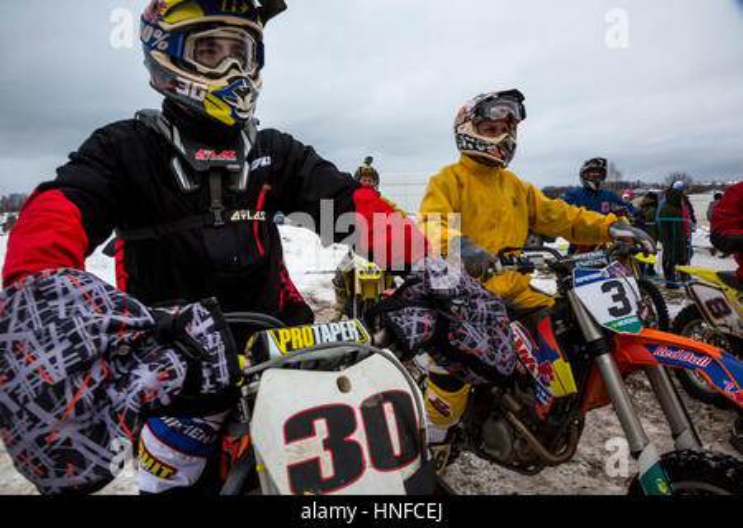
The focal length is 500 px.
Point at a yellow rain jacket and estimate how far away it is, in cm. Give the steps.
Location: (502, 218)
Edge pixels: (425, 195), (608, 240)
Span in pixels = √((608 − 425)² + (240 − 195)²) = 188 px
Actual span ≈ 73.5 cm
Depth = focal length × actual span / span in pixels = 500 × 73.5 / 188 = 195.5 cm
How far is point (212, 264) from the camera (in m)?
1.038
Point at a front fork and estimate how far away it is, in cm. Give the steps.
Location: (626, 406)
Edge pixels: (573, 291), (669, 494)
Span in pixels = √((669 − 573)² + (494 − 291)²) = 225 px
Actual span ≈ 58.2 cm
Depth = focal length × actual span / span in pixels = 500 × 58.2 / 225 = 129.3 cm
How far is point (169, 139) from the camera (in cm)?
105.4
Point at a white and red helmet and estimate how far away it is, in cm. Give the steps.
Location: (489, 113)
Edge pixels: (469, 154), (514, 89)
Span in pixels = √((514 − 469)² + (154 − 89)²) = 79 px
Actual span ≈ 29.8 cm
Depth = focal length × actual span / span in pixels = 500 × 29.8 / 79 = 188.6 cm
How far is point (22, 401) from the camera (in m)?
0.649
